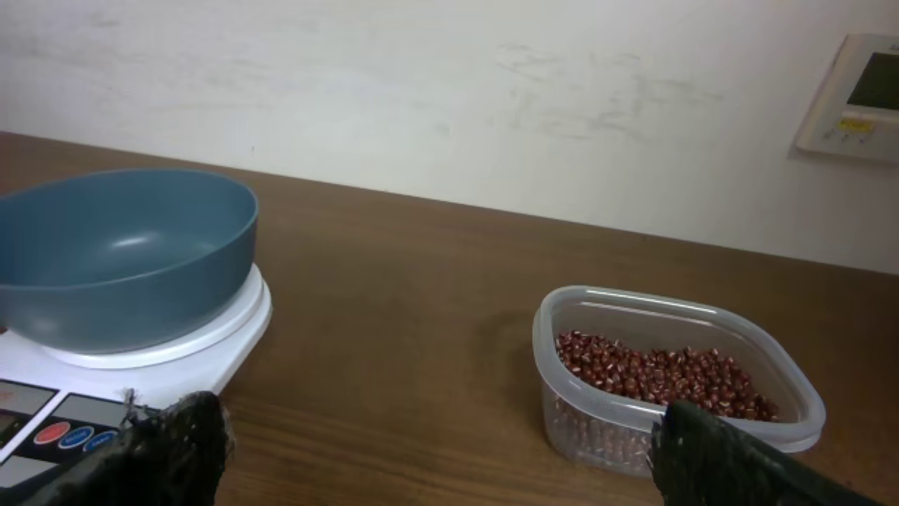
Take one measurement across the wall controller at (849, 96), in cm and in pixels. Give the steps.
True span ~ 12.9 cm
Edge pixels: (847, 155), (853, 35)
Span in pixels = sqrt((853 - 847)**2 + (155 - 35)**2) = 120 px
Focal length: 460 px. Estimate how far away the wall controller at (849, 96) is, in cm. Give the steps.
Distance = focal length * true span / span in pixels = 460 * 12.9 / 120 = 49.5 cm
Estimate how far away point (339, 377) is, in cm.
33.1
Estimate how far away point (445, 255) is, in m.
0.506
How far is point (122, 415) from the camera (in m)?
0.258
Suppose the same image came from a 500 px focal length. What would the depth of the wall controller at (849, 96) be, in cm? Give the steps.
Distance = focal length * true span / span in pixels = 500 * 12.9 / 120 = 53.8 cm
